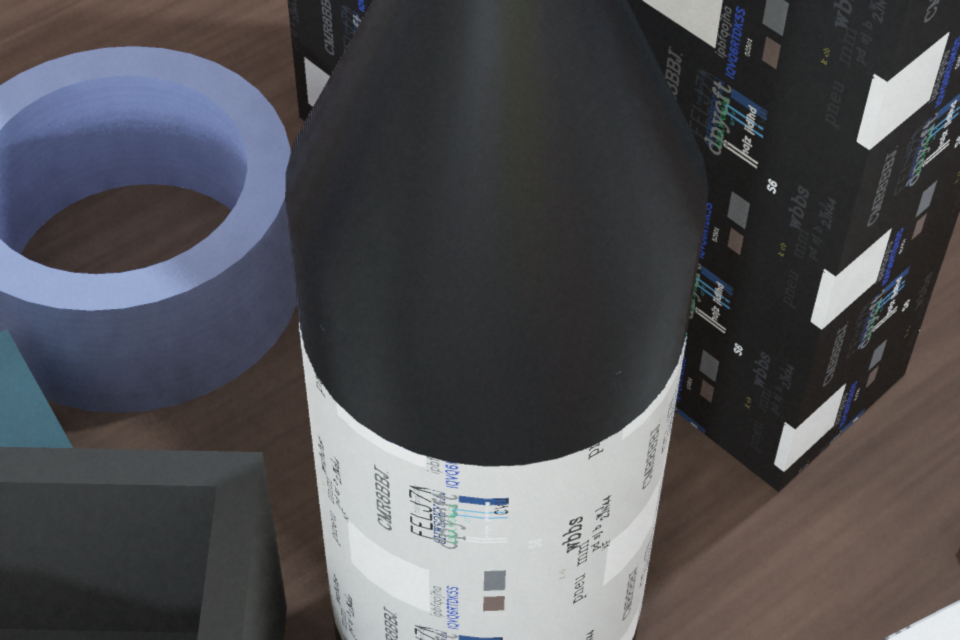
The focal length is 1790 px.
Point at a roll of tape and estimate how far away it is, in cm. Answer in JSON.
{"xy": [178, 301], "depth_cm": 48.3}
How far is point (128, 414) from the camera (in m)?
0.515
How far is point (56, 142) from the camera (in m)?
0.541
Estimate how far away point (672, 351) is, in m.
0.331
